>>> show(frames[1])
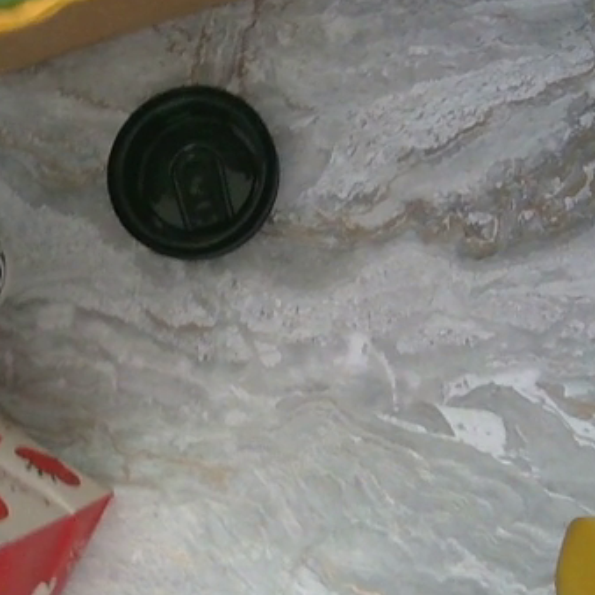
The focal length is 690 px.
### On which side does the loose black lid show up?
Left.

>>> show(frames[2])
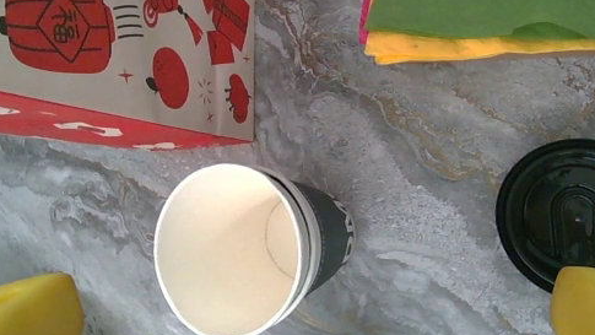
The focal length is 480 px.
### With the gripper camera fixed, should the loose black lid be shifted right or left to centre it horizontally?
Left.

